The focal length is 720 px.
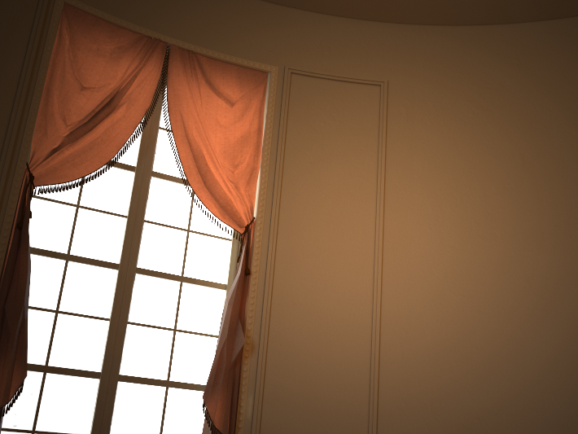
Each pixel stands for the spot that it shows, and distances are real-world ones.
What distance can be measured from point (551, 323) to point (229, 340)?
1.86 meters

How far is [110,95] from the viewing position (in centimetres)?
428

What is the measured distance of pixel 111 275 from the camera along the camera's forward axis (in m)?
4.22

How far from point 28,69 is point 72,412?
6.09ft

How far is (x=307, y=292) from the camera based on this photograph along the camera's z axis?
431cm

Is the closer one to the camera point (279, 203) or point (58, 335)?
point (58, 335)

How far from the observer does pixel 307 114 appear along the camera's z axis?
15.6 ft

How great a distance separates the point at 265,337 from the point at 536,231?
177cm

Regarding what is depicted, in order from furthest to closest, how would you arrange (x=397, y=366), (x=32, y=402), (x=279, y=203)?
(x=279, y=203) > (x=397, y=366) > (x=32, y=402)

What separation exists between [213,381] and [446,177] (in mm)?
1934

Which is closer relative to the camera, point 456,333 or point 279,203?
point 456,333

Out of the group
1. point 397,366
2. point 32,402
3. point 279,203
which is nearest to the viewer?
point 32,402

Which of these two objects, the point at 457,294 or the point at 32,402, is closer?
the point at 32,402

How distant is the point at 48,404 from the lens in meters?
3.87

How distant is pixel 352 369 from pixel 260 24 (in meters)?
2.38

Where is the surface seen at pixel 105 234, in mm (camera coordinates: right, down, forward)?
(-1052, 105, 4281)

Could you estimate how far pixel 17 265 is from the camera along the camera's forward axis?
3.72 metres

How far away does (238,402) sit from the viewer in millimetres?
4017

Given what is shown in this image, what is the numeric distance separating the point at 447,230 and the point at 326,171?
0.85 m

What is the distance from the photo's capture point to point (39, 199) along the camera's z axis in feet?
13.7

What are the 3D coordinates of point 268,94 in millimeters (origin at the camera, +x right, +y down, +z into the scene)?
(-132, -802, 4767)

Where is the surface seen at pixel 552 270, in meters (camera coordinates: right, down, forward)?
(1.58, 0.32, 4.21)

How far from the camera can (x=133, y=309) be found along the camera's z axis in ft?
13.8
